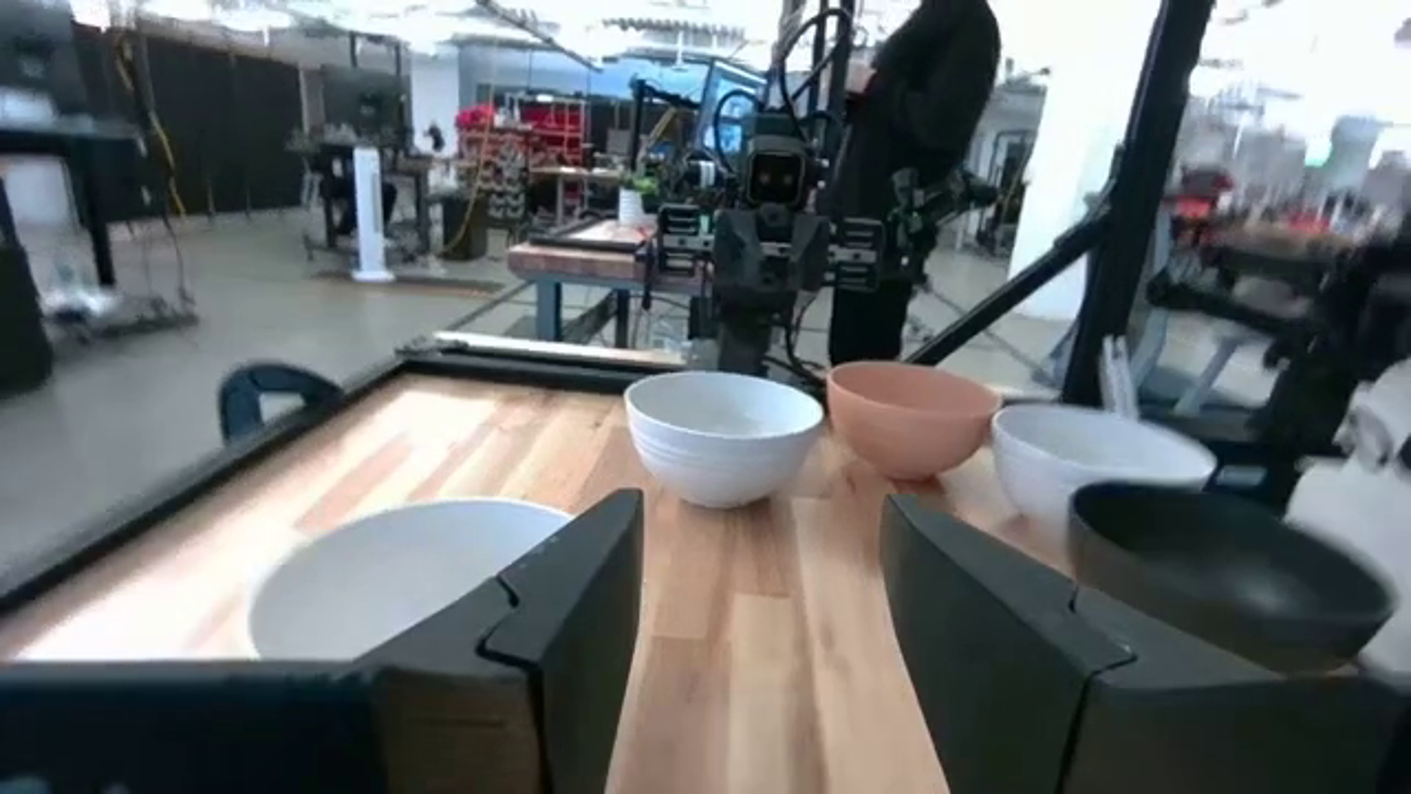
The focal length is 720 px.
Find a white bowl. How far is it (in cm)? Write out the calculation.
Position in the image: (389, 570)
Opposite edges: (253, 646), (508, 501)
Span in pixels = √((508 - 253)² + (646 - 501)²) = 293 px
Real span ≈ 13.6 cm
Depth = focal length · real span / span in pixels = 720 · 13.6 / 293 = 33.4 cm
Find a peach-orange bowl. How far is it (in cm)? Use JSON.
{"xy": [898, 433], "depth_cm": 57.5}
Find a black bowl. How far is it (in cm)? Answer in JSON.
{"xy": [1187, 552], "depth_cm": 46.1}
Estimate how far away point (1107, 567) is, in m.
0.395
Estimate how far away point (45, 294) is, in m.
3.396
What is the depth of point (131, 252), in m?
4.425
